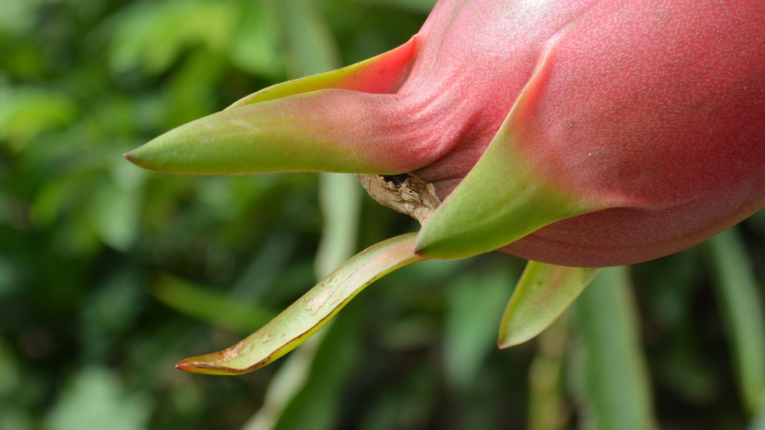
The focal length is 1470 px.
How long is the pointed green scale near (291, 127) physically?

around 50 mm

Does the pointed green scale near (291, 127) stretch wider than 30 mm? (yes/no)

no

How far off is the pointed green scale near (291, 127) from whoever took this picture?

around 259 mm

